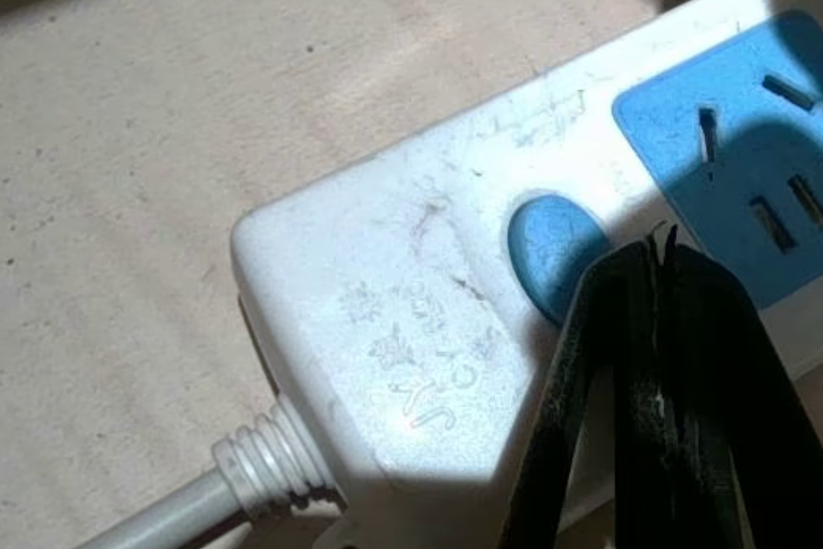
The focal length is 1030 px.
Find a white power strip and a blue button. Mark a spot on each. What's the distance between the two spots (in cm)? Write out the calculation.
White power strip: pixel (405, 335), depth ≈ 12.9 cm
Blue button: pixel (558, 245), depth ≈ 13.3 cm
Gap across the image ≈ 2.2 cm
Depth gap = 13.3 - 12.9 = 0.4 cm
Total distance = sqrt(gap across the image^2 + depth gap^2) = sqrt(2.2^2 + 0.4^2) = 2.2 cm
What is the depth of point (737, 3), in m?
0.149
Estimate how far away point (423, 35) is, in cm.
17.3
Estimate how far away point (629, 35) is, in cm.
14.5
